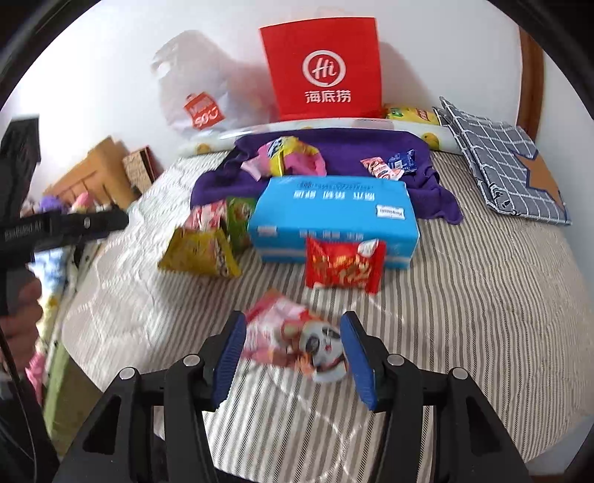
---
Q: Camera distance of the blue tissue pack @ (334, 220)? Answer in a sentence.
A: Measured from the camera, the blue tissue pack @ (334, 220) is 192 millimetres away.
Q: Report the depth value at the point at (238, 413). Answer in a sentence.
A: Judging by eye, the point at (238, 413) is 154 millimetres from the camera.
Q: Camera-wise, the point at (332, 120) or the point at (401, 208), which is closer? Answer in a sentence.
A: Of the point at (332, 120) and the point at (401, 208), the lower depth value goes to the point at (401, 208).
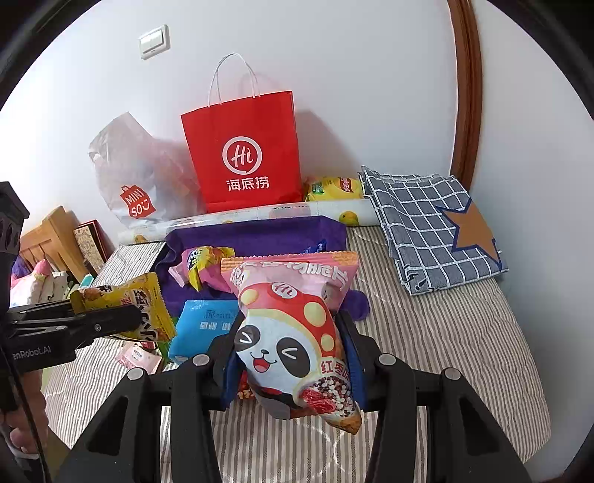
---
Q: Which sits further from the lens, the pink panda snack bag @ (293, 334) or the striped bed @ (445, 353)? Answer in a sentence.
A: Between the striped bed @ (445, 353) and the pink panda snack bag @ (293, 334), the greater distance from the camera belongs to the striped bed.
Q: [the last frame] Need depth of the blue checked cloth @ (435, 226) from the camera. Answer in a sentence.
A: The blue checked cloth @ (435, 226) sits 387 millimetres from the camera.
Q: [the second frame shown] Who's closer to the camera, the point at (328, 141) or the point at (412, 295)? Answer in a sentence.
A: Comparing the point at (328, 141) and the point at (412, 295), the smaller distance from the camera belongs to the point at (412, 295).
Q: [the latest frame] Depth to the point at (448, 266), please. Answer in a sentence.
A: The distance from the camera to the point at (448, 266) is 320 millimetres.
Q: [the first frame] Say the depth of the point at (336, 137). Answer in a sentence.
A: The distance between the lens and the point at (336, 137) is 384 millimetres.
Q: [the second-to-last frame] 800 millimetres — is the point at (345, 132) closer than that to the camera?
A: Yes.
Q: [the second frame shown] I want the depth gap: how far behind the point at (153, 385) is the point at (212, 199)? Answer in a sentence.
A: From the viewpoint, the point at (212, 199) is farther than the point at (153, 385) by approximately 432 millimetres.
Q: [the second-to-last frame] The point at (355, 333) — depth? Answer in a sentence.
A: The point at (355, 333) is at a depth of 93 millimetres.
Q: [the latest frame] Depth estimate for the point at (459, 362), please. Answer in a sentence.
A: From the lens, the point at (459, 362) is about 224 millimetres away.
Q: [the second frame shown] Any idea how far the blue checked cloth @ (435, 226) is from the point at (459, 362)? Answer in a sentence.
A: The Euclidean distance from the blue checked cloth @ (435, 226) to the point at (459, 362) measures 265 millimetres.
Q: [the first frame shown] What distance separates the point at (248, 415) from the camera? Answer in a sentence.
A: The distance from the camera to the point at (248, 415) comes out to 152 millimetres.
